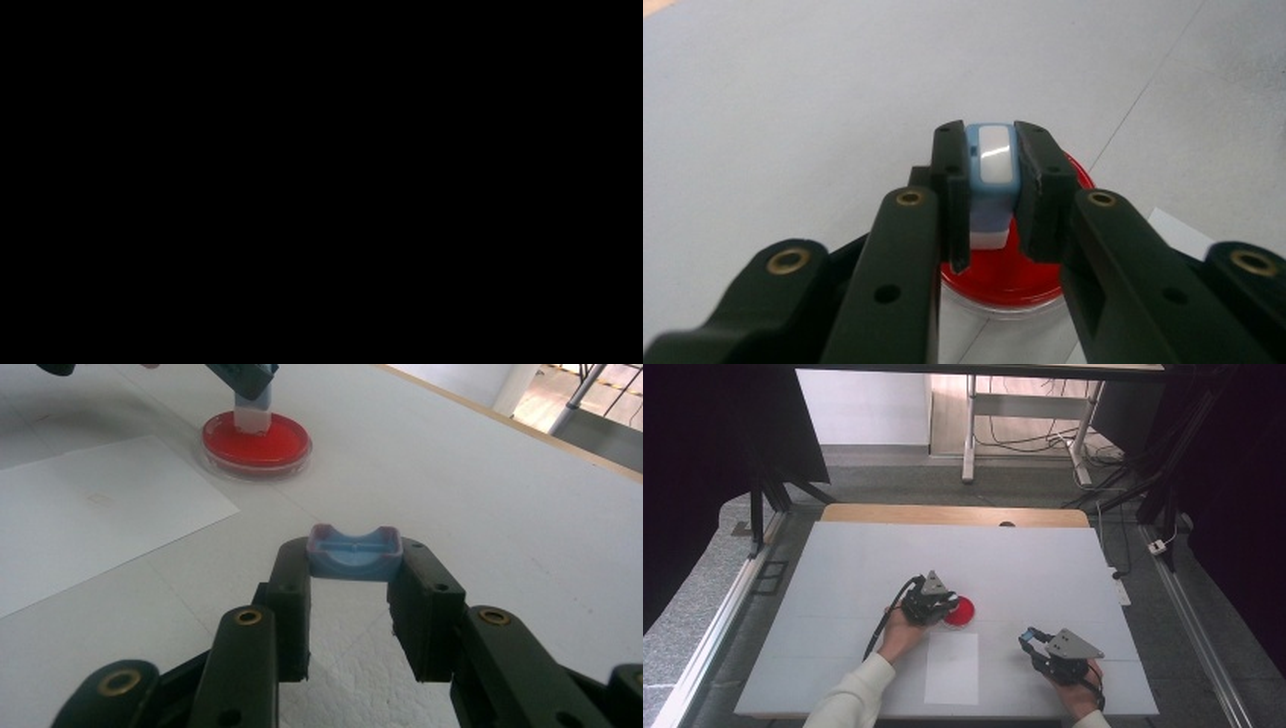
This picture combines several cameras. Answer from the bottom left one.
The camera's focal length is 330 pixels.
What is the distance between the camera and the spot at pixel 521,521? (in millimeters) 240 mm
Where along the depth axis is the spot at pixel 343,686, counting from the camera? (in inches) 5.3 in
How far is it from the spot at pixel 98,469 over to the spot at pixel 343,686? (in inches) 7.6 in
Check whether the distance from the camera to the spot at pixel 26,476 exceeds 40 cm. no
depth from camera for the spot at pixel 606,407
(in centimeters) 257.2 cm
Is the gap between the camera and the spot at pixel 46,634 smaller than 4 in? no
